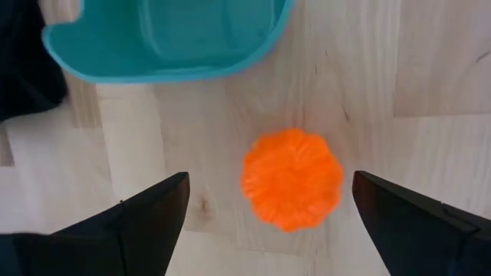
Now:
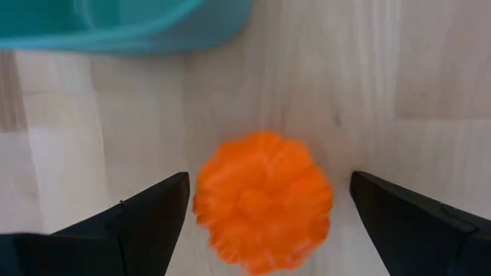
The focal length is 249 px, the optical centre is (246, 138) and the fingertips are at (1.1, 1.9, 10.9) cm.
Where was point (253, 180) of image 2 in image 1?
[284, 165]
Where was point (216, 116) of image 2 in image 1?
[253, 114]
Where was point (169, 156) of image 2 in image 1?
[215, 145]
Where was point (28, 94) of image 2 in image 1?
[103, 100]
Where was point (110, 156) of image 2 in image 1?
[168, 145]
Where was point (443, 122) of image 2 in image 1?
[432, 117]
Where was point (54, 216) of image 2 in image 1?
[122, 191]
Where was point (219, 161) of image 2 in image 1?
[259, 150]
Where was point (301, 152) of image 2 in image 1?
[319, 145]
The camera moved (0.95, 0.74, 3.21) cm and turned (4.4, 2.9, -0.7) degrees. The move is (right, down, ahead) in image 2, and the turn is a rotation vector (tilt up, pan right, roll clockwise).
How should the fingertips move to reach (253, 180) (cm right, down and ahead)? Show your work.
In image 1: (284, 165)
Lens distortion: small
Corrected for the turn = (284, 165) rotated by (-4.4, -2.9, 0.7) degrees = (271, 185)
Shift in x = 271 - 253 = 18 px
Pixels from centre = 271 - 246 = 25 px
Depth = (focal length · move right - pixels from centre · move ahead) / shift = (249 · 0.95 - 25 · 3.21) / 18 = (236.55 - 80.25) / 18 = 156.3 / 18 = 8.7 cm
Right of the camera = (x - centre x) · depth / focal length = (253 - 246) · 8.7 / 249 = 0.2 cm
Down from the camera = (y - centre y) · depth / focal length = (180 - 138) · 8.7 / 249 = 1.5 cm
From the fingertips = (right, down, depth) - fingertips = (0.2, 1.5, 8.7) - (1.1, 1.9, 10.9) = (-0.9, -0.4, -2.2) cm
Between the fingers? maybe
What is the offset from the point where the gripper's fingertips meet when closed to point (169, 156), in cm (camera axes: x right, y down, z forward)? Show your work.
In image 1: (215, 145)
Lens distortion: small
Corrected for the turn = (215, 145) rotated by (-4.4, -2.9, 0.7) degrees = (202, 164)
Shift in x = 202 - 169 = 33 px
Pixels from centre = 202 - 246 = -44 px
Depth = (focal length · move right - pixels from centre · move ahead) / shift = (249 · 0.95 - (-44) · 3.21) / 33 = (236.55 - (-141.24)) / 33 = 377.79 / 33 = 11.4 cm
Right of the camera = (x - centre x) · depth / focal length = (169 - 246) · 11.4 / 249 = -3.5 cm
Down from the camera = (y - centre y) · depth / focal length = (156 - 138) · 11.4 / 249 = 0.8 cm
From the fingertips = (right, down, depth) - fingertips = (-3.5, 0.8, 11.4) - (1.1, 1.9, 10.9) = (-4.6, -1.1, 0.5) cm
Between the fingers? maybe
